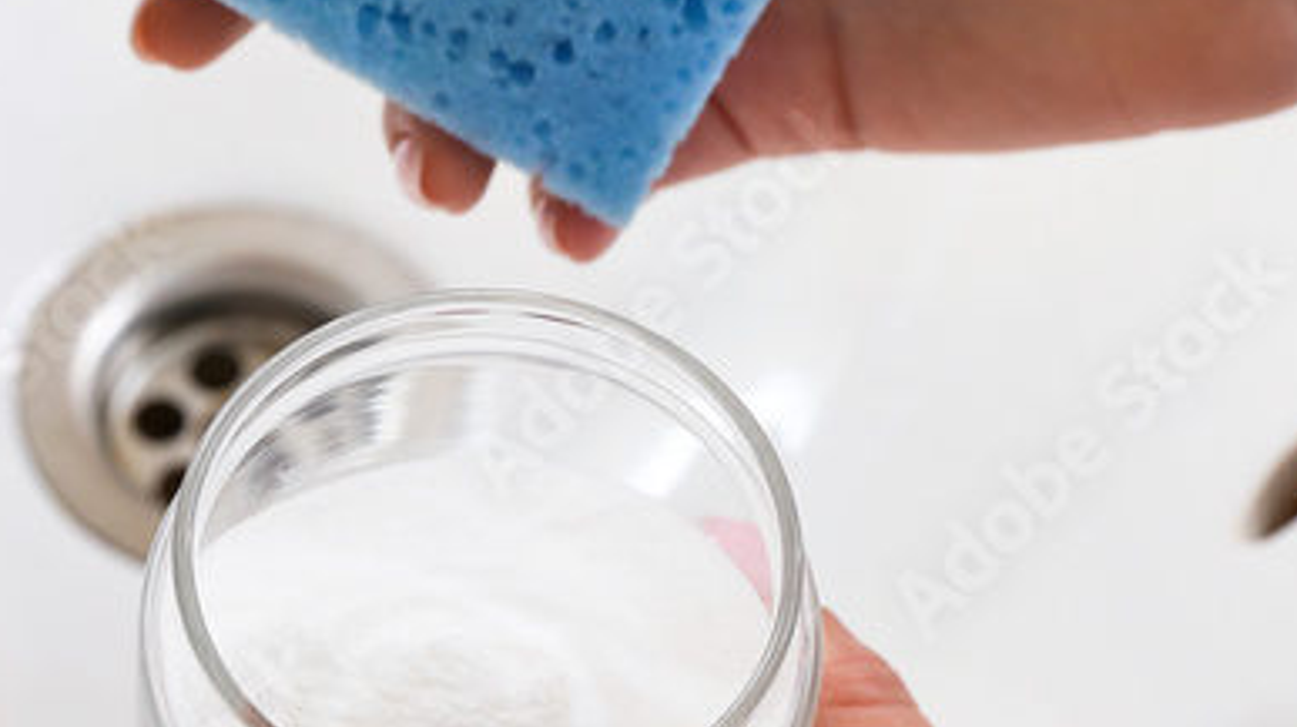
line length the metal drain strainer at [175, 346] to the glass rim at [551, 313] - 169 millimetres
